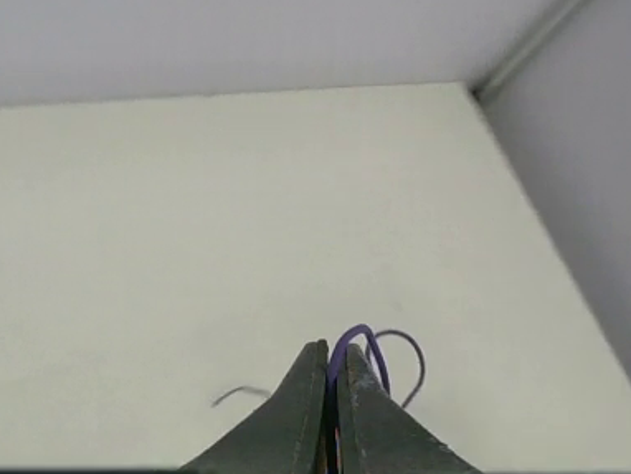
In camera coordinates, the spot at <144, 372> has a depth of 54cm.
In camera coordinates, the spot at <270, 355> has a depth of 60cm.
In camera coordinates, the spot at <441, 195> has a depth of 81cm.
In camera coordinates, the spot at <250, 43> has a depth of 67cm.
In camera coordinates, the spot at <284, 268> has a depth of 65cm.
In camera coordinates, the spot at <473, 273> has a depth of 77cm.
